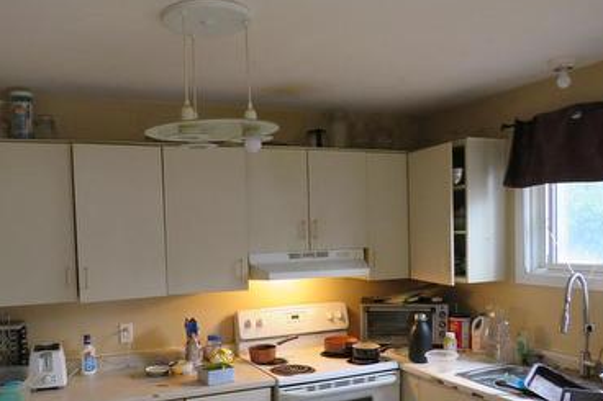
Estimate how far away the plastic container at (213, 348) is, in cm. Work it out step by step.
Edges: (216, 334), (207, 362)
Real size ~ 16.0 cm
Apparent size = sqrt((216 - 207)**2 + (362 - 334)**2) = 29 px
Focal length ~ 540 px
Distance from the camera = focal length * real size / apparent size = 540 * 16.0 / 29 = 297.9 cm
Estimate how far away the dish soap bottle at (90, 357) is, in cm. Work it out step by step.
Edges: (89, 334), (89, 375)
Real size ~ 21.5 cm
Apparent size = 375 - 334 = 41 px
Distance from the camera = focal length * real size / apparent size = 540 * 21.5 / 41 = 283.2 cm
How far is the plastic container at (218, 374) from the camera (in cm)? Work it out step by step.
Edges: (198, 377), (234, 374)
Real size ~ 17.7 cm
Apparent size = sqrt((234 - 198)**2 + (377 - 374)**2) = 36 px
Distance from the camera = focal length * real size / apparent size = 540 * 17.7 / 36 = 265.5 cm
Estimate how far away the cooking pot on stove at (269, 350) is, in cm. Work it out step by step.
Edges: (248, 350), (298, 338)
Real size ~ 29.1 cm
Apparent size = sqrt((298 - 248)**2 + (350 - 338)**2) = 51 px
Distance from the camera = focal length * real size / apparent size = 540 * 29.1 / 51 = 308.1 cm
